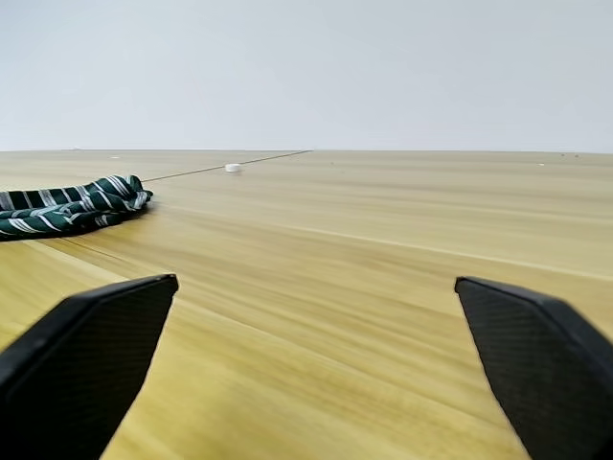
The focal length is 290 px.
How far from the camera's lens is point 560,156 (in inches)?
18.78

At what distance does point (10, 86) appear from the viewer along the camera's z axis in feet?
3.008

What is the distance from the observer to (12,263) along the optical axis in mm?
241

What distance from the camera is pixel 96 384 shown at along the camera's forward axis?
2.35 inches

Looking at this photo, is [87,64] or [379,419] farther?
[87,64]

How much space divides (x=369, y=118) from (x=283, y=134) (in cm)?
21.2

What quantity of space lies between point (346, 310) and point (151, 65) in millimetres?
890

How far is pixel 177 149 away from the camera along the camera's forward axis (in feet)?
2.716

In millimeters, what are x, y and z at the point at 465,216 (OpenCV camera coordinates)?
(149, -31, 278)

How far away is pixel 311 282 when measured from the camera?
0.630 feet

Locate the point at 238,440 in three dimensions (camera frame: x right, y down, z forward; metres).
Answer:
(-0.024, 0.065, 0.099)

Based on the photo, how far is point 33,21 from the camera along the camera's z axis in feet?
2.630

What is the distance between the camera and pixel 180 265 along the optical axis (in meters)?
0.222

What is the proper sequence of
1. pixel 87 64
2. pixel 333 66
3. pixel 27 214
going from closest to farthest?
pixel 27 214
pixel 333 66
pixel 87 64

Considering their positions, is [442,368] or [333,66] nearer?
[442,368]

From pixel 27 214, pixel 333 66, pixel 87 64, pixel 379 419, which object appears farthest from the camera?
pixel 87 64

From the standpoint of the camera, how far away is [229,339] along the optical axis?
0.148 m

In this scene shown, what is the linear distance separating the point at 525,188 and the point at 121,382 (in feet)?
1.358

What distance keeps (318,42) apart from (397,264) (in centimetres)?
59.0

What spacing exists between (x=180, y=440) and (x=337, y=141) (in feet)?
2.174

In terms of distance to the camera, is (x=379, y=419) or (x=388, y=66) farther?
(x=388, y=66)

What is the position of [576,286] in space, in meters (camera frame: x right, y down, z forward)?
(0.155, 0.022, 0.169)

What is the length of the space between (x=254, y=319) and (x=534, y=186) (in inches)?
14.47
